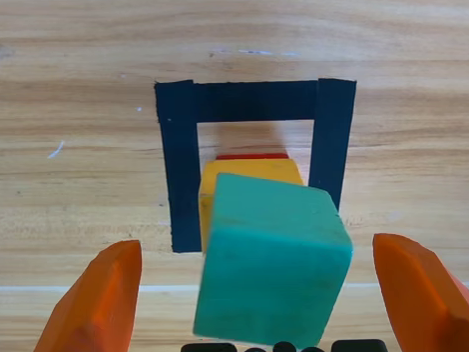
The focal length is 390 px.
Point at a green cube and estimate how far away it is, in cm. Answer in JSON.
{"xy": [279, 246], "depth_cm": 11.1}
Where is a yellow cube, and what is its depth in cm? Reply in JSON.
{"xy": [272, 169], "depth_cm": 19.6}
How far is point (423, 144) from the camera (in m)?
0.215
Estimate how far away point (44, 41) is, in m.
0.189
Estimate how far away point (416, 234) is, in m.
0.245
